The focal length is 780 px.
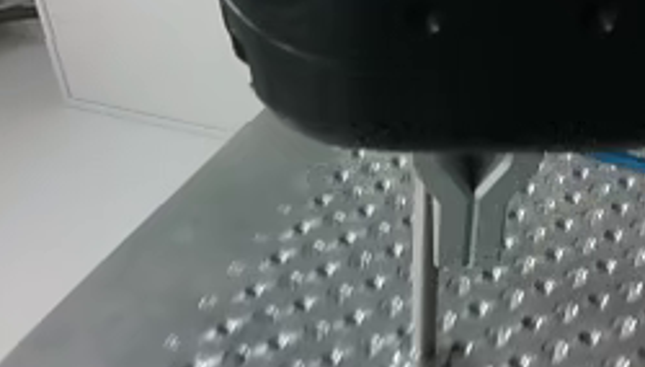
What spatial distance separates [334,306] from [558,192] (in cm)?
11.7

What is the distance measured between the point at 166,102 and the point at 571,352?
1484 mm

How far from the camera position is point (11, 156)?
166.8 centimetres

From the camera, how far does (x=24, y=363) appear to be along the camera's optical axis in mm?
274

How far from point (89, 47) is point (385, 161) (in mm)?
1419

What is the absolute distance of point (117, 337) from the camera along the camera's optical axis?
28.0cm

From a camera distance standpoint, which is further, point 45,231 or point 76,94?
point 76,94

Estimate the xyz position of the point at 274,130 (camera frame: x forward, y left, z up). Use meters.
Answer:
(0.389, 0.023, 0.026)

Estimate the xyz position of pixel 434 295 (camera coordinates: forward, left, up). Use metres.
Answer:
(0.240, -0.035, -0.035)

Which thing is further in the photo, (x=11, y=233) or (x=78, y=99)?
(x=78, y=99)

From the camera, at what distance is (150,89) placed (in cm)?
166.7

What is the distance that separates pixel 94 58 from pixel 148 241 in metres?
1.44

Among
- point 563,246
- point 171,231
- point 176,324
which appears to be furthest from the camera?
point 171,231

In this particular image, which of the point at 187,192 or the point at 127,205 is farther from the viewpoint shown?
the point at 127,205

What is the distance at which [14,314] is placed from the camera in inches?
51.91

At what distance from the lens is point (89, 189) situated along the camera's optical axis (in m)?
1.56

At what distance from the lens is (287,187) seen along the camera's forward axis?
0.35m

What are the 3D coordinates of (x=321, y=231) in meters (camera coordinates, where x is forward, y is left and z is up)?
(0.322, 0.000, -0.020)

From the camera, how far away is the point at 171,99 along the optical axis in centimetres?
165.9

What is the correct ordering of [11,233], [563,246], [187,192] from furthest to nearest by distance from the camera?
[11,233], [187,192], [563,246]

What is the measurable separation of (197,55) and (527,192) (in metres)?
1.29

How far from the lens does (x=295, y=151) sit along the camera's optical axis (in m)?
0.37

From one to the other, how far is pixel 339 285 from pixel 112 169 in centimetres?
138.5
